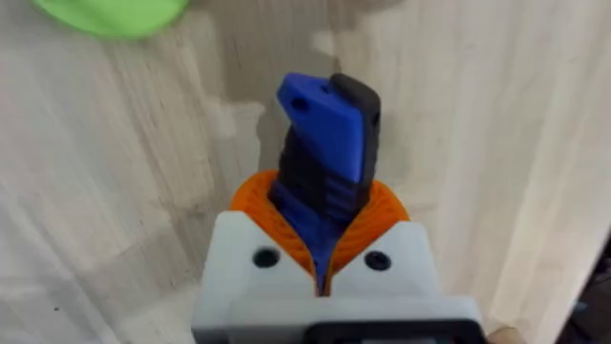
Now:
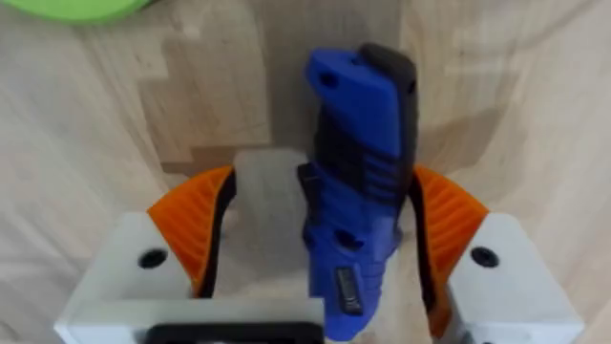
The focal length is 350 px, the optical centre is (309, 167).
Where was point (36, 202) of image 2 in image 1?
[39, 193]
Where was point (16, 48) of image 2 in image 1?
[51, 58]
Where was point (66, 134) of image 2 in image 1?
[78, 129]
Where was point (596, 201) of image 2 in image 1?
[487, 176]
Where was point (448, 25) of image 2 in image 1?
[366, 44]
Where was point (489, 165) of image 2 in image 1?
[407, 149]
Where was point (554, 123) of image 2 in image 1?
[446, 114]
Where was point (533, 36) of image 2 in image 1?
[421, 52]
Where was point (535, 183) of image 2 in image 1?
[442, 163]
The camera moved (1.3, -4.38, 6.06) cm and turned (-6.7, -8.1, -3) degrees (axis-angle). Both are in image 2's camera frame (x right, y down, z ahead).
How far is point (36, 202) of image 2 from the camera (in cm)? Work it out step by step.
In image 1: (39, 193)
Lens distortion: small
Corrected for the turn = (39, 193) rotated by (6.7, 8.1, 3) degrees = (111, 140)
Parallax in x = 111 - 36 = 75 px
Pixels from centre = 111 - 309 = -198 px
Depth = (focal length * move right - pixels from centre * move ahead) / parallax = (350 * 1.3 - (-198) * 6.06) / 75 = (455 - (-1199.88)) / 75 = 1654.88 / 75 = 22.1 cm
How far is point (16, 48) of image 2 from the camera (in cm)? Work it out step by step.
In image 1: (51, 58)
Lens distortion: small
Corrected for the turn = (51, 58) rotated by (6.7, 8.1, 3) degrees = (118, 11)
Parallax in x = 118 - 16 = 102 px
Pixels from centre = 118 - 309 = -191 px
Depth = (focal length * move right - pixels from centre * move ahead) / parallax = (350 * 1.3 - (-191) * 6.06) / 102 = (455 - (-1157.46)) / 102 = 1612.46 / 102 = 15.8 cm
